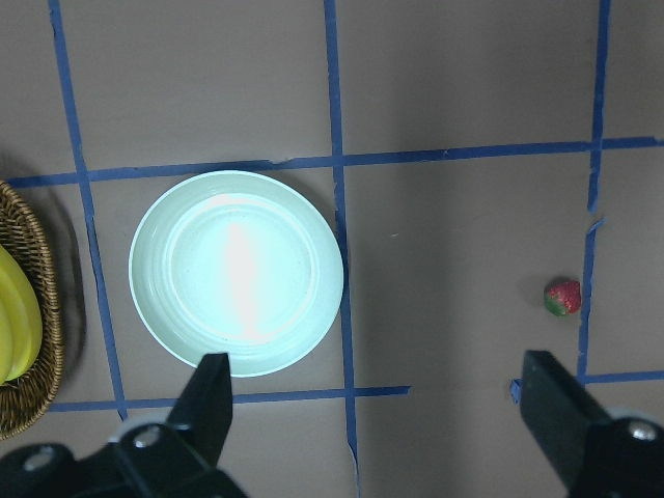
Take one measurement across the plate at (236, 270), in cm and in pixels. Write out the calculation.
Actual size ~ 19.8 cm
Edge pixels: (131, 246), (339, 298)
Size in pixels = sqrt((339 - 131)**2 + (298 - 246)**2) = 214 px
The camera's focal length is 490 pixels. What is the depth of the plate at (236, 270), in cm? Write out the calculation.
Distance from the camera = focal length * actual size / size in pixels = 490 * 19.8 / 214 = 45.3 cm
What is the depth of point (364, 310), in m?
0.483
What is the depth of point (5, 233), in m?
0.452
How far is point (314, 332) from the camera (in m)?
0.468
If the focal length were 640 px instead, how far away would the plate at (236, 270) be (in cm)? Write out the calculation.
Distance from the camera = focal length * actual size / size in pixels = 640 * 19.8 / 214 = 59.2 cm
